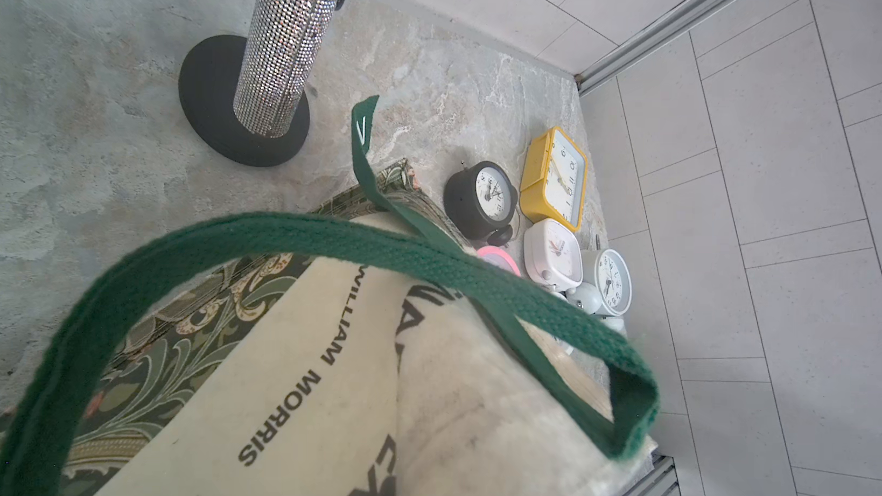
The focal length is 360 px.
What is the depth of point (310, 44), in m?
0.205
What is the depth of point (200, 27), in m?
0.326
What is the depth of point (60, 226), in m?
0.251
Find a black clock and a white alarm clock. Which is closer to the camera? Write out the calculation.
Black clock: at (481, 195), depth ≈ 46.4 cm
White alarm clock: at (553, 264), depth ≈ 52.0 cm
Comparison: 46.4 < 52.0
Answer: black clock
